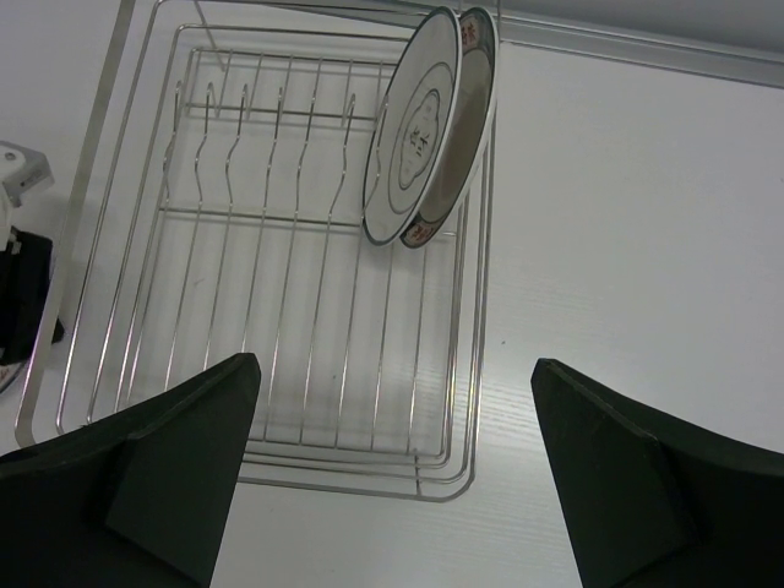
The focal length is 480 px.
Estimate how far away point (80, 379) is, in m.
0.430
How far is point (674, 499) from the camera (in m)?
0.073
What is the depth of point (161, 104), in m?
0.479
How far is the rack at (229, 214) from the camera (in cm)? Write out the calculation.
Real span: about 37.6 cm
Opposite edges: (99, 211), (485, 291)
Span in the image = sqrt((485 - 99)^2 + (291 - 211)^2) = 394 px
Depth = focal length * real span / span in the image = 480 * 37.6 / 394 = 45.8 cm
